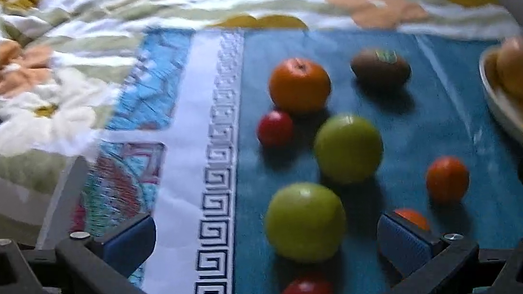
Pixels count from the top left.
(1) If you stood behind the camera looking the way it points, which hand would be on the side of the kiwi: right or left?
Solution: Right
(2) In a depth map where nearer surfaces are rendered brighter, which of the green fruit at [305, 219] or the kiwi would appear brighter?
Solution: The green fruit
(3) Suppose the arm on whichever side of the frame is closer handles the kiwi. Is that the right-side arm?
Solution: Yes
